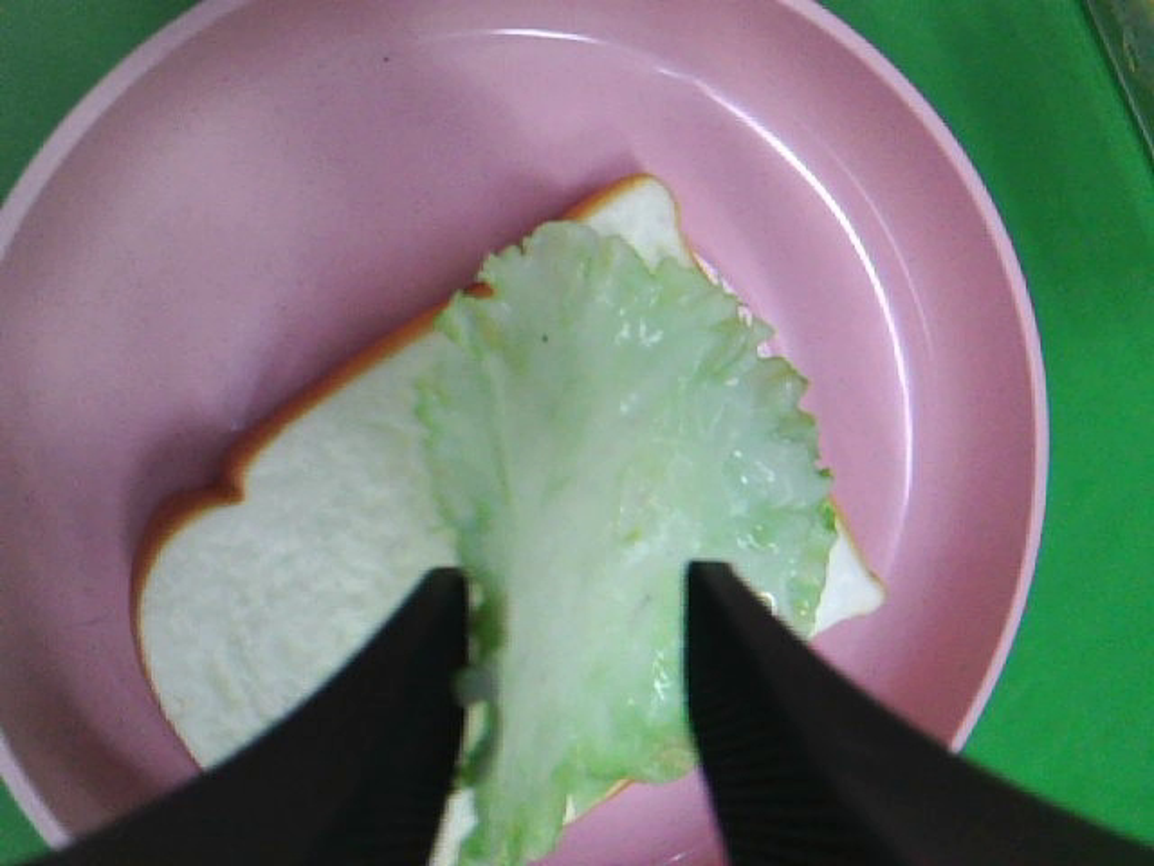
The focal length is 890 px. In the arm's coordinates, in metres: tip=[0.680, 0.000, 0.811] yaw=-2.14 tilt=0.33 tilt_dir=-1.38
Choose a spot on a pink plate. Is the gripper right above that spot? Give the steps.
Pink plate: at (294, 170)
Spot straight below the gripper: (486, 498)
Offset right in the picture ≈ -0.037 m
Offset up in the picture ≈ 0.065 m
Picture right, in the arm's axes = (cos(yaw), sin(yaw)) = (cos(-2.14), sin(-2.14)) = (-0.539, -0.842)
Picture up, in the arm's axes = (-sin(yaw), cos(yaw)) = (0.842, -0.539)
Move = offset right × picture right + offset up × picture up = -0.037 × (-0.539, -0.842) + 0.065 × (0.842, -0.539) = (0.075, -0.004) m
Goal = tip + move = (0.680, 0.000) + (0.075, -0.004) = (0.755, -0.004) m
Length of the move = √(0.075² + (-0.004)²) = 0.075 m
Lined up (within 0.02 m)? 0.075 ≥ 0.02, so no
